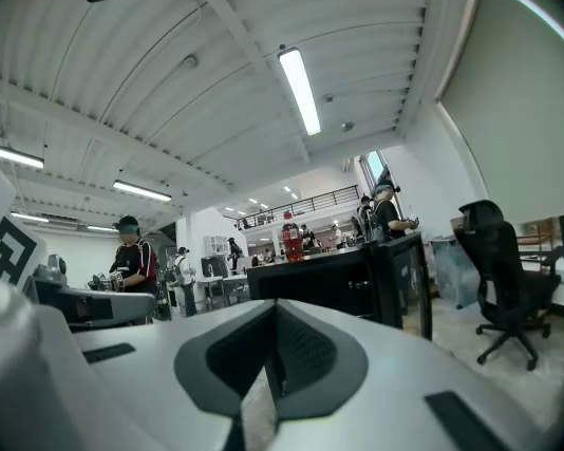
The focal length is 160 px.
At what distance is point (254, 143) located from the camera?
7.957 ft

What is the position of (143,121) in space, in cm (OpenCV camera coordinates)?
(-173.5, -129.6, 138.3)

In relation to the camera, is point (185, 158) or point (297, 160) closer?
point (185, 158)

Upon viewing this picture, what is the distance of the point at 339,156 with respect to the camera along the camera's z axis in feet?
9.484

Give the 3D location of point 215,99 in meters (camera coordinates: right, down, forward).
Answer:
(-0.759, -1.466, 1.481)

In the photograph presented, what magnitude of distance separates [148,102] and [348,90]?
2.474 metres

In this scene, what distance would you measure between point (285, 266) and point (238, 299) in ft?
10.992

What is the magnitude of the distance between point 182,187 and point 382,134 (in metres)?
4.344

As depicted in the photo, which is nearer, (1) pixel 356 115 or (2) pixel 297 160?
(1) pixel 356 115

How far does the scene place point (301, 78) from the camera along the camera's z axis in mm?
1165

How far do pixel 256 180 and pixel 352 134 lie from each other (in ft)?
7.214

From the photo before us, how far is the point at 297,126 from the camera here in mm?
2127

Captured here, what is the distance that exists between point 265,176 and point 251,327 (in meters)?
3.525

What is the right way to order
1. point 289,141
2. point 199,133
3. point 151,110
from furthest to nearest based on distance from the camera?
point 289,141 > point 199,133 > point 151,110

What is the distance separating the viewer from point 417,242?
51.5cm

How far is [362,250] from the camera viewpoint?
1.244ft

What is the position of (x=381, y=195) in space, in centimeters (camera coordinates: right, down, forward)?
(113.7, -33.0, 164.8)

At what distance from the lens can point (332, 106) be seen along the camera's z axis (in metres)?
1.929

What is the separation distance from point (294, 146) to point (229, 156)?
1172 mm

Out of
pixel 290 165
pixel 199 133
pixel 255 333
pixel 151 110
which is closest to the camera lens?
pixel 255 333

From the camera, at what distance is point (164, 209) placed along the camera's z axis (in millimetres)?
3636

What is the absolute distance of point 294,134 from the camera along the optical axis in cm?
224.1
